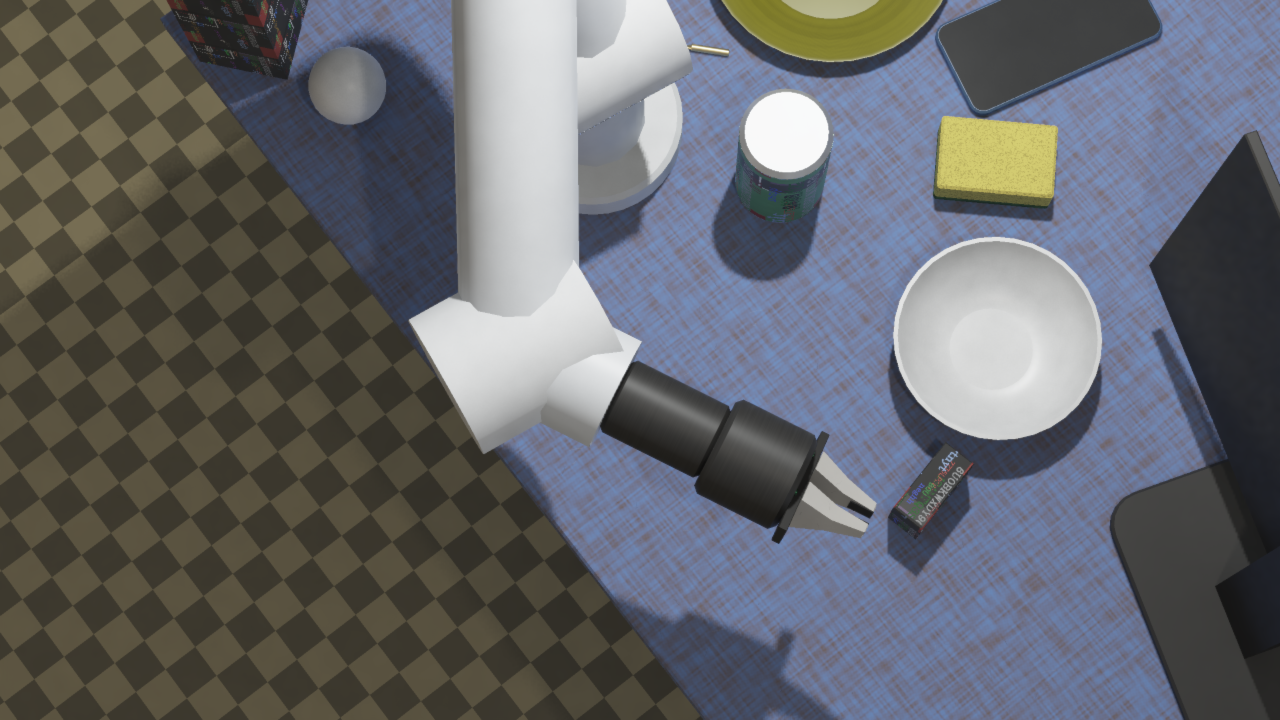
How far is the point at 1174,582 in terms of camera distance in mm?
1835

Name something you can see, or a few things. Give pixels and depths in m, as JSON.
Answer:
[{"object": "sponge", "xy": [995, 162], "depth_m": 1.881}, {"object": "can", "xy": [783, 155], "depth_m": 1.789}]

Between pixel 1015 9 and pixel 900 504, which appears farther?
pixel 1015 9

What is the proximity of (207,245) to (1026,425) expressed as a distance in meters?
1.290

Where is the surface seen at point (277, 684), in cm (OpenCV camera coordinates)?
(-38.9, 34.8, 276.6)

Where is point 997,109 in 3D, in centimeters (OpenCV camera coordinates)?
(26.6, -18.6, 191.7)

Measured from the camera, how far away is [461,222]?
163.0 centimetres

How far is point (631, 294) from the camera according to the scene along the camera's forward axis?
6.217ft

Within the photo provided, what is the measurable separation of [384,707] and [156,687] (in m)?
0.247

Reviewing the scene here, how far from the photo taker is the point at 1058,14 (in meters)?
1.929

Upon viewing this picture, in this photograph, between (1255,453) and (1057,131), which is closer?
(1255,453)

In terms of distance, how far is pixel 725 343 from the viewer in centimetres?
188.6

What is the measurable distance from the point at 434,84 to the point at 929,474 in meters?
0.473

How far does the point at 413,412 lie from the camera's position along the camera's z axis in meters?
2.828

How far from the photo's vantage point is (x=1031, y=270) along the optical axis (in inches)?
73.68

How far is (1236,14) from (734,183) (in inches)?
15.75

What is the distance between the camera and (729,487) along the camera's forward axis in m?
1.643

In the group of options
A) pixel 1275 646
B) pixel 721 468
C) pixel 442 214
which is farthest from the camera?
pixel 442 214
